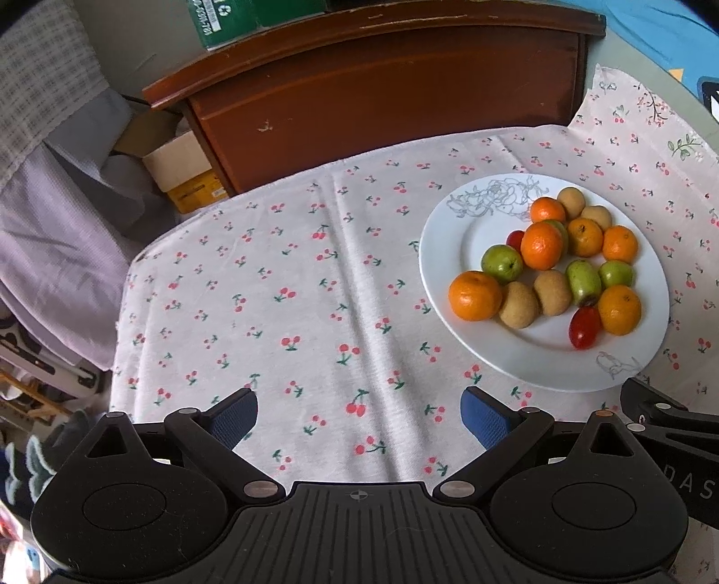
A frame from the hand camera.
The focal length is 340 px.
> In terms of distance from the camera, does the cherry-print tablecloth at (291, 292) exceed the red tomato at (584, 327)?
Yes
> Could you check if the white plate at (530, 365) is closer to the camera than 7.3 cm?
No
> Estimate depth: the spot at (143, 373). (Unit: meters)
0.243 m
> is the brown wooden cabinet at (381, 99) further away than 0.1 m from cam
Yes
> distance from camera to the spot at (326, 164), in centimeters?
34.1 cm
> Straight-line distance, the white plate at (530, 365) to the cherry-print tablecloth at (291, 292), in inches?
7.1 in
